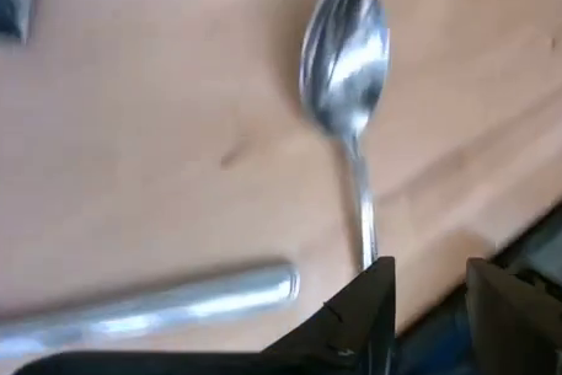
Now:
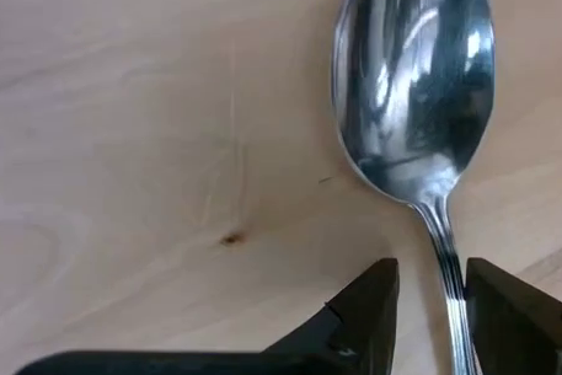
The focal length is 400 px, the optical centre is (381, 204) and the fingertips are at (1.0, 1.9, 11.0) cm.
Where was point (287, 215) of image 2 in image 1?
[264, 143]
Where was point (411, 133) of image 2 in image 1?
[340, 93]
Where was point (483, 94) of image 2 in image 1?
[381, 76]
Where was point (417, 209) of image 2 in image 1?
[344, 144]
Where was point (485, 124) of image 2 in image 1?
[380, 93]
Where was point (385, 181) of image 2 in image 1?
[328, 125]
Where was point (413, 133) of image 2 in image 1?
[341, 93]
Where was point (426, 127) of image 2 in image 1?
[351, 93]
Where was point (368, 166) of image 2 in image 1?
[317, 113]
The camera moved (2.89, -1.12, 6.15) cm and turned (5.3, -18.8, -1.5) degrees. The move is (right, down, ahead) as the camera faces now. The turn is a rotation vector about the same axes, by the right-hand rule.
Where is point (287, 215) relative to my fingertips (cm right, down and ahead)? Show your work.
In image 1: (264, 143)
Lens distortion: small
With the camera's turn undone = (264, 143) rotated by (-5.3, 18.8, 1.5) degrees = (400, 181)
Disparity in x = 400 − 287 = 113 px
Pixels from centre = 400 − 381 = 19 px
Depth = (focal length × move right − pixels from centre × move ahead) / disparity = (400 × 2.89 − 19 × 6.15) / 113 = (1156 − 116.85) / 113 = 1039.15 / 113 = 9.2 cm
Right of the camera = (x − centre x) × depth / focal length = (287 − 381) × 9.2 / 400 = -2.2 cm
Down from the camera = (y − centre y) × depth / focal length = (215 − 204) × 9.2 / 400 = 0.3 cm
From the fingertips = (right, down, depth) − fingertips = (-2.2, 0.3, 9.2) − (1.0, 1.9, 11.0) = (-3.2, -1.6, -1.8) cm
Would closing now pinch that exact spot? no
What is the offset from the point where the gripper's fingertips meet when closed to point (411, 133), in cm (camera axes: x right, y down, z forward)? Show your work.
In image 1: (340, 93)
Lens distortion: small
With the camera's turn undone = (340, 93) rotated by (-5.3, 18.8, 1.5) degrees = (475, 131)
Disparity in x = 475 − 411 = 64 px
Pixels from centre = 475 − 381 = 94 px
Depth = (focal length × move right − pixels from centre × move ahead) / disparity = (400 × 2.89 − 94 × 6.15) / 64 = (1156 − 578.1) / 64 = 577.9 / 64 = 9.0 cm
Right of the camera = (x − centre x) × depth / focal length = (411 − 381) × 9.0 / 400 = 0.7 cm
Down from the camera = (y − centre y) × depth / focal length = (133 − 204) × 9.0 / 400 = -1.6 cm
From the fingertips = (right, down, depth) − fingertips = (0.7, -1.6, 9.0) − (1.0, 1.9, 11.0) = (-0.3, -3.5, -2.0) cm
Would closing now pinch that exact spot? no
